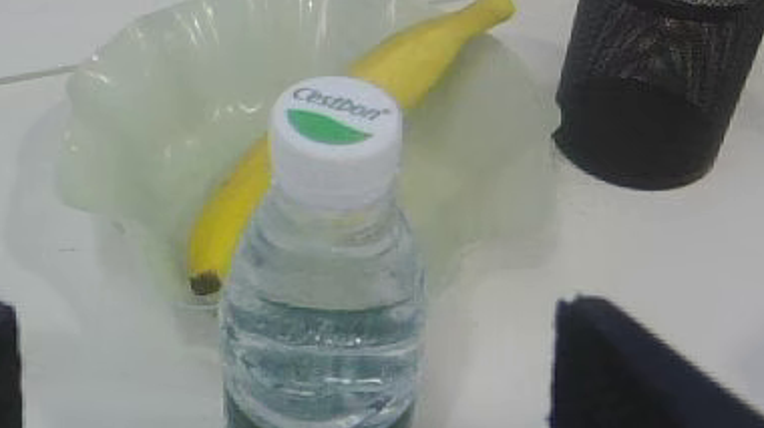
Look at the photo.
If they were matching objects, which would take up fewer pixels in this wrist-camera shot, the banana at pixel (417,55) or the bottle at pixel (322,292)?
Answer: The banana.
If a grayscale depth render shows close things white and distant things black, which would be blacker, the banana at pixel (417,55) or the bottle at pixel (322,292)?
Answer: The banana.
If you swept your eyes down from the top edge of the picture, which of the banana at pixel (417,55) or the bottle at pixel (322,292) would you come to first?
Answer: The banana.
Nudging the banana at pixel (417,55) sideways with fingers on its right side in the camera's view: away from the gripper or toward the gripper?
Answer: Toward the gripper.
